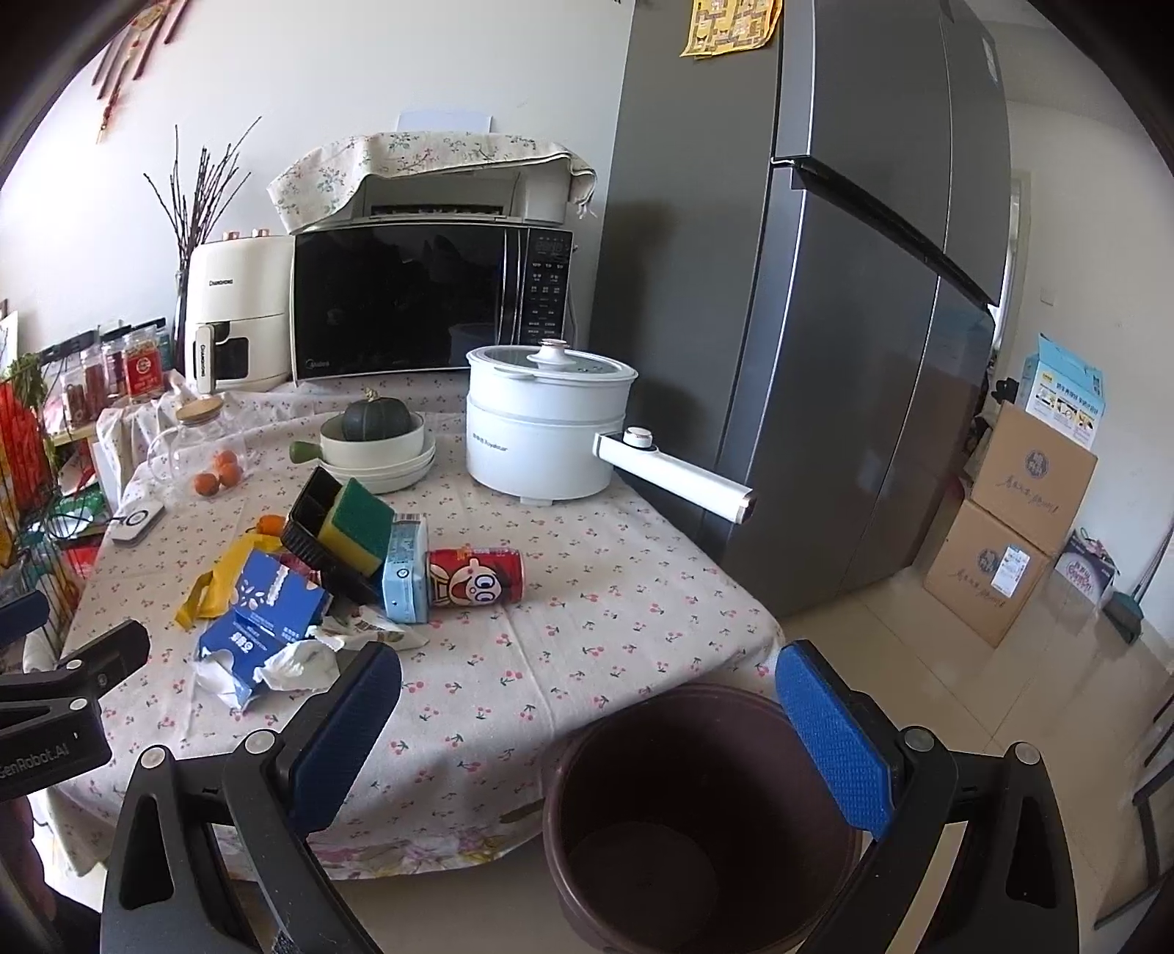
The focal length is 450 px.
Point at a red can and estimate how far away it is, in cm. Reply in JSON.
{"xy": [462, 577], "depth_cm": 37.4}
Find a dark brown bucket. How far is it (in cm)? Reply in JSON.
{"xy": [695, 829], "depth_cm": 47.0}
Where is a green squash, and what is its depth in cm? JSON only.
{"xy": [376, 419], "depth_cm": 54.3}
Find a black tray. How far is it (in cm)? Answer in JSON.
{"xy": [340, 577], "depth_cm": 34.7}
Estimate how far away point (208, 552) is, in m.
0.39
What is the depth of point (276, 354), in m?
0.63
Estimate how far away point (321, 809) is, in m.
0.06
